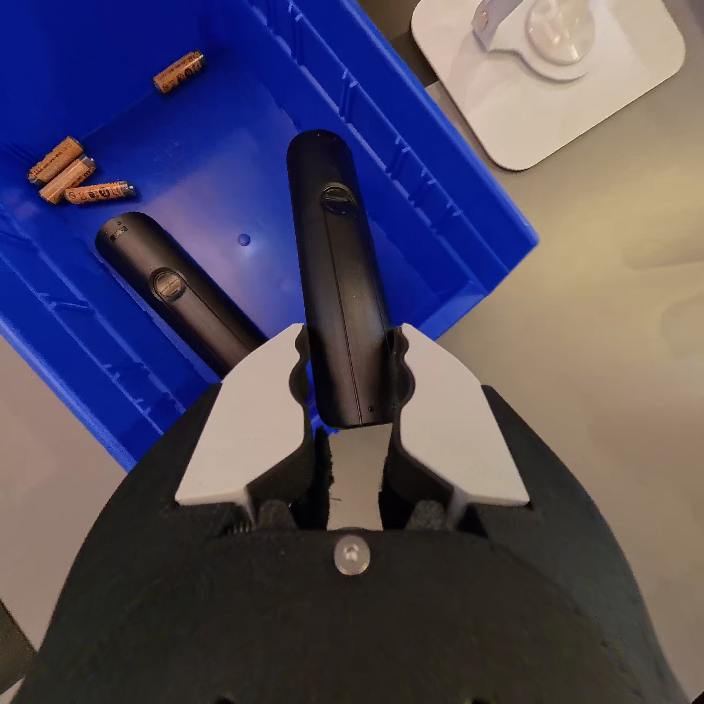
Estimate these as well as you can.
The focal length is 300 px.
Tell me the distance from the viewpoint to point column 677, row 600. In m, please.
0.260 m

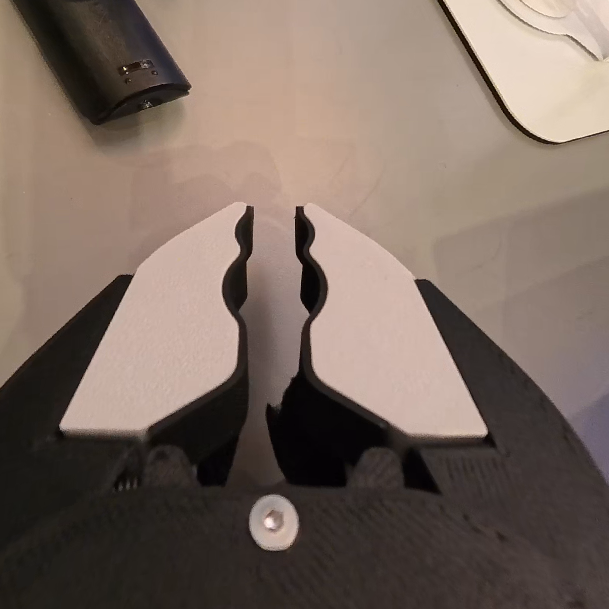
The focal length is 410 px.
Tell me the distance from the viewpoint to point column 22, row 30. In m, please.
0.143 m

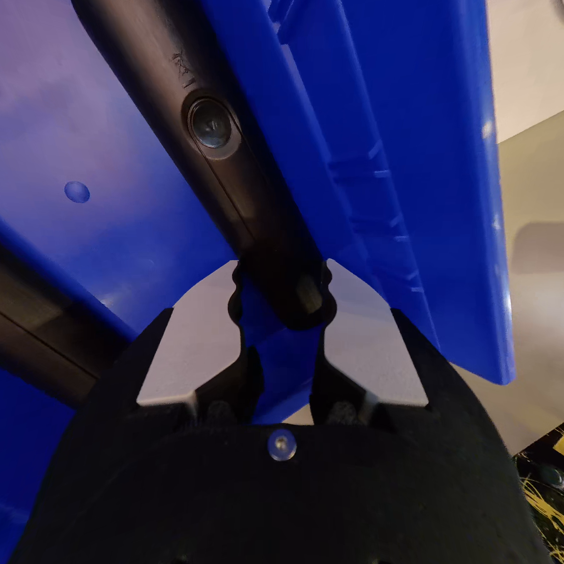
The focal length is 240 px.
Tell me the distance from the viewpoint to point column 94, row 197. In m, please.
0.115 m

